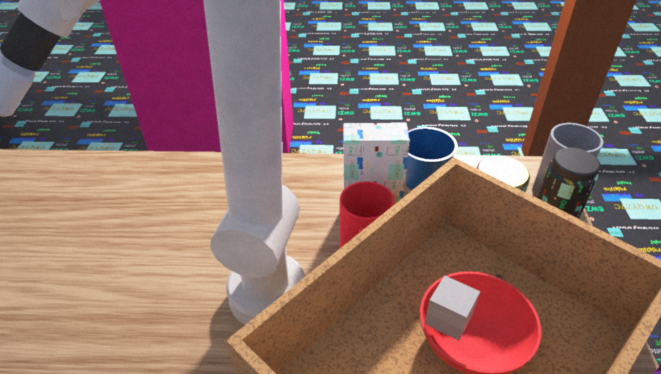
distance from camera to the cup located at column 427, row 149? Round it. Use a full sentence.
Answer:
Measured from the camera, the cup located at column 427, row 149 is 34 inches away.
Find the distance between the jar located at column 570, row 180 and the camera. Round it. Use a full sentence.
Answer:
The jar located at column 570, row 180 appears at a camera distance of 27 inches.
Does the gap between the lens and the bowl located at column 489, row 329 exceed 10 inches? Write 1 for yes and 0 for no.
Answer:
1
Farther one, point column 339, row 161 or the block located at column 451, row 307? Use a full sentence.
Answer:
For point column 339, row 161 versus the block located at column 451, row 307, the deeper object is point column 339, row 161.
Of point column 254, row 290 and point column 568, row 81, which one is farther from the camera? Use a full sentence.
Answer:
Of point column 568, row 81 and point column 254, row 290, the more remote from the camera is point column 568, row 81.
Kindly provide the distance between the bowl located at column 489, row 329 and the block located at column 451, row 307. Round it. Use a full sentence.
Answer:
The real-world distance between the bowl located at column 489, row 329 and the block located at column 451, row 307 is approximately 4 inches.
